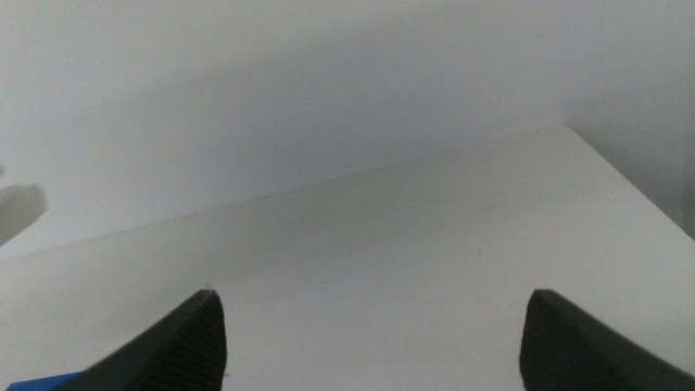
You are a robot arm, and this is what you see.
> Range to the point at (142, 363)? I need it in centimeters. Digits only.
8.3
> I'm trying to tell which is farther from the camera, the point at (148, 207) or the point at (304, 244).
point at (148, 207)
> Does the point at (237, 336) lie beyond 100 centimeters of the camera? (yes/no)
No
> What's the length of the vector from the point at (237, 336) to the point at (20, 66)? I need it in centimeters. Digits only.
44.1
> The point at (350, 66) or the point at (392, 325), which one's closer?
point at (392, 325)
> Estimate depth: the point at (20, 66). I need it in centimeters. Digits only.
59.3
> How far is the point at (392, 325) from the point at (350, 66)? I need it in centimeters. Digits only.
33.1
